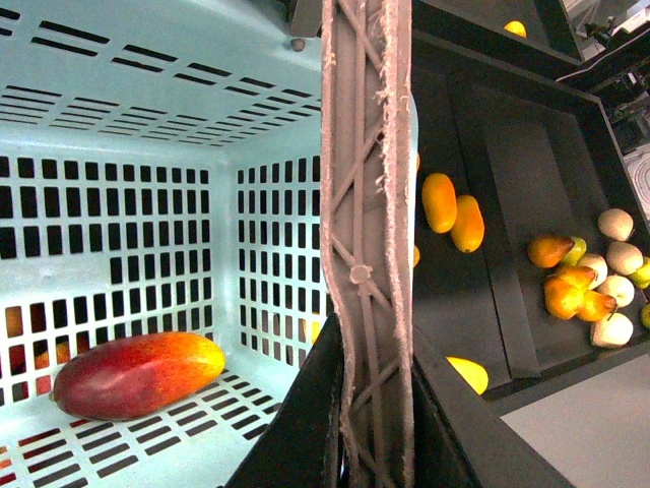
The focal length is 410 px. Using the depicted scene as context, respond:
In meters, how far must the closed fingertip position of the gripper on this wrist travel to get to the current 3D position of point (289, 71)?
0.155

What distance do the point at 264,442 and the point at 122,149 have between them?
1.047 feet

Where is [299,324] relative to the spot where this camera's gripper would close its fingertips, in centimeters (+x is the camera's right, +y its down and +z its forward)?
(-3.0, 3.9, 22.6)

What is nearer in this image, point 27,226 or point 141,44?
point 141,44

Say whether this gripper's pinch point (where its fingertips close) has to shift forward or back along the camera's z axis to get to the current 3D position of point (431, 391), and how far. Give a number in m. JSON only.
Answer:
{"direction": "back", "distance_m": 0.032}

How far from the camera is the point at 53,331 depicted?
0.299 metres

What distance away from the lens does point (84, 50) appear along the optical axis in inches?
6.85

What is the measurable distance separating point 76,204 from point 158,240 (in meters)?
0.067

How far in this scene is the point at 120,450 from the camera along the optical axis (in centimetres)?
26.5

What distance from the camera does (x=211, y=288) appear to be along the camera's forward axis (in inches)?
14.87

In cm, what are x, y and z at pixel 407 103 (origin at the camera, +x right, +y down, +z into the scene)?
(1.6, -2.8, 7.7)

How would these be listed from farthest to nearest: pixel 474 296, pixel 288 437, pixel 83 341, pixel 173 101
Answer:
pixel 474 296
pixel 83 341
pixel 173 101
pixel 288 437

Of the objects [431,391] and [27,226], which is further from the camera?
[27,226]

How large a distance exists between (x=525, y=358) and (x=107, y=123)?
0.749 meters

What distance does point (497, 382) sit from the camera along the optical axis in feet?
2.342

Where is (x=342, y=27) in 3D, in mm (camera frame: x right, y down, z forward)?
(3, -43, 79)

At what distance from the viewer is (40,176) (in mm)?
288

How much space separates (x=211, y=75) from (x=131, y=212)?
6.71 inches

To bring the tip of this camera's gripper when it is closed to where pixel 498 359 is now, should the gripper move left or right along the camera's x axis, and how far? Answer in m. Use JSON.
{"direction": "right", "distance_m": 0.306}

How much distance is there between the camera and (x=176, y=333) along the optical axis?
32.5 centimetres

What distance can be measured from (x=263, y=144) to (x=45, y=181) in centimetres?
16.1

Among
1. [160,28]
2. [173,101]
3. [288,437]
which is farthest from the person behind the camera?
[173,101]

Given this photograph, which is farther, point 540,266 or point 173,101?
point 540,266

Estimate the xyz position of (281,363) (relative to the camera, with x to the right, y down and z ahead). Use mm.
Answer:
(-37, 97, 345)

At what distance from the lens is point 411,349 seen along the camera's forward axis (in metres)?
0.078

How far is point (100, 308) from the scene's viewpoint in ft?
1.050

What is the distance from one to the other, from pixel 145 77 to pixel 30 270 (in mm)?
181
